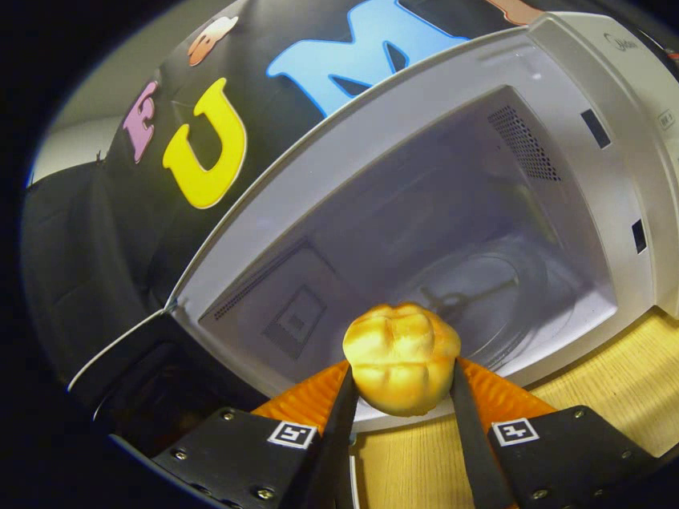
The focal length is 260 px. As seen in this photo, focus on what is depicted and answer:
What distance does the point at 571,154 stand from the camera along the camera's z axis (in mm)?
83

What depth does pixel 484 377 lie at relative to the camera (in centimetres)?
9.9

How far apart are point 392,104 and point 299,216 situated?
7.4 centimetres

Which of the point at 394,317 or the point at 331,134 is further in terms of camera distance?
the point at 394,317

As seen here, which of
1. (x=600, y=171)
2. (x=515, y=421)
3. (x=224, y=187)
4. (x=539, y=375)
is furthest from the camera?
(x=224, y=187)

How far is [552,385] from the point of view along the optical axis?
0.125m

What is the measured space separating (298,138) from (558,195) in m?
0.454

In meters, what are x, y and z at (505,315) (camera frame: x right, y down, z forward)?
(0.150, 0.066, 0.200)

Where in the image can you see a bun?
[402, 356]

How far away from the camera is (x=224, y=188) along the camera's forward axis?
0.547 m

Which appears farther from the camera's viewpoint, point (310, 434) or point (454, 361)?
point (454, 361)

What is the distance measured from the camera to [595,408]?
78mm

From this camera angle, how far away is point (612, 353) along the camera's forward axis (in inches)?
3.88

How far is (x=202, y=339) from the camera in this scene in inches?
7.25

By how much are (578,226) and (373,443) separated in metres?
0.284

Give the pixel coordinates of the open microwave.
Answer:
(606,120)

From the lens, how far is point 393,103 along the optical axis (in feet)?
0.308

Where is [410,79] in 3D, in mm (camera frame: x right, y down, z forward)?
(24, -87, 87)

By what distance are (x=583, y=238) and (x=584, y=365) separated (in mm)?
116
